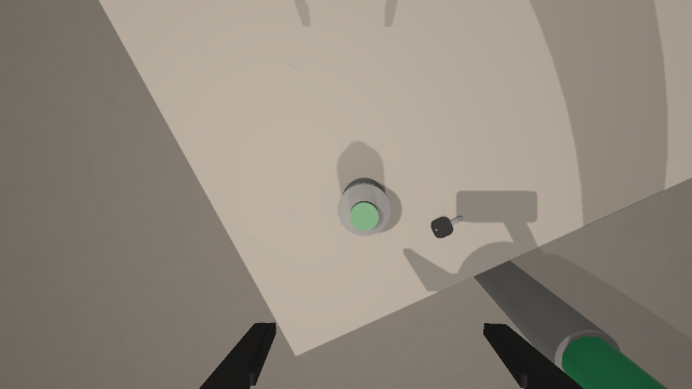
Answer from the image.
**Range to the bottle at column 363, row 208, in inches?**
14.0

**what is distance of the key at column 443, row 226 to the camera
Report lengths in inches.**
18.9

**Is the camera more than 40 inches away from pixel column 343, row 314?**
No.

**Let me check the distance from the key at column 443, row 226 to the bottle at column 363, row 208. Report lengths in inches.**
6.9

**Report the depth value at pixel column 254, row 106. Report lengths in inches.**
18.8

